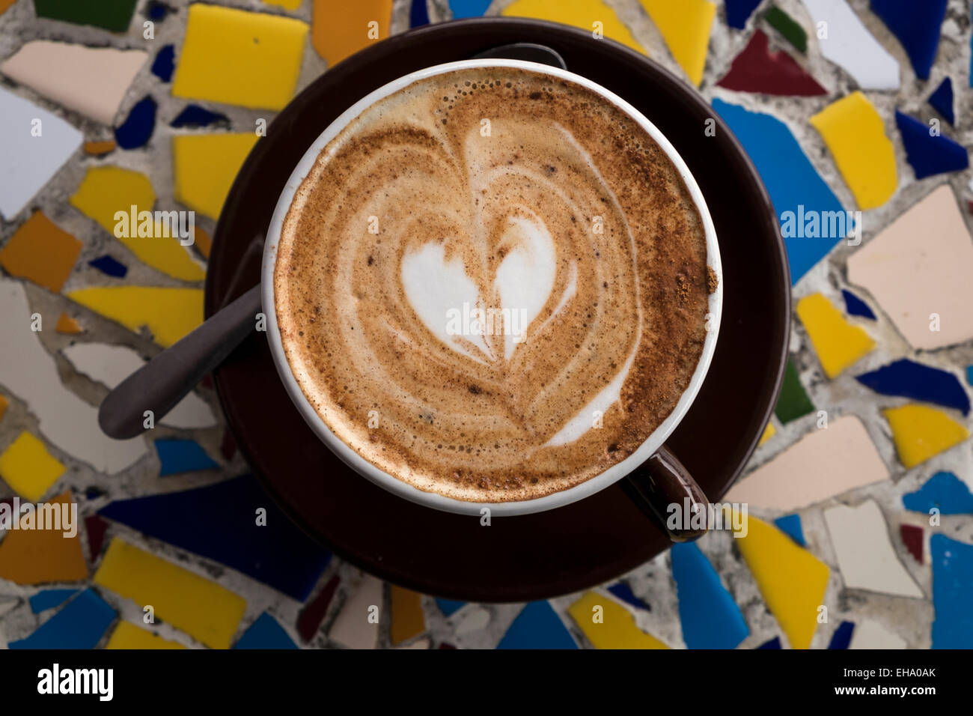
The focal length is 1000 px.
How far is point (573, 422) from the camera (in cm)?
22.6
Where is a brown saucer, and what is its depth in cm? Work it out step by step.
Location: (590, 519)
Opposite edges: (293, 514), (740, 149)
Span in the image = sqrt((740 - 293)^2 + (514 - 149)^2) = 577 px
Actual span ≈ 14.2 cm
Distance = focal length * actual span / span in the image = 1000 * 14.2 / 577 = 24.6 cm
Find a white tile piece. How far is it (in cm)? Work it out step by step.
Location: (814, 469)
Opposite edges: (725, 501), (873, 446)
Span in the image = sqrt((873 - 725)^2 + (501 - 446)^2) = 158 px
Actual span ≈ 4.6 cm
Distance = focal length * actual span / span in the image = 1000 * 4.6 / 158 = 29.1 cm
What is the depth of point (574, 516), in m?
0.25
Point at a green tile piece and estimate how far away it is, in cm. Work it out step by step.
Location: (792, 397)
Opposite edges: (792, 360), (792, 419)
Span in the image = 419 - 360 = 59 px
Actual span ≈ 1.7 cm
Distance = focal length * actual span / span in the image = 1000 * 1.7 / 59 = 28.8 cm
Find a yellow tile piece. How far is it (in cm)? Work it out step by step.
Location: (172, 593)
Opposite edges: (102, 558), (236, 626)
Span in the image = sqrt((236 - 102)^2 + (626 - 558)^2) = 150 px
Actual span ≈ 4.3 cm
Distance = focal length * actual span / span in the image = 1000 * 4.3 / 150 = 28.7 cm
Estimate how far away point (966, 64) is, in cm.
29.3
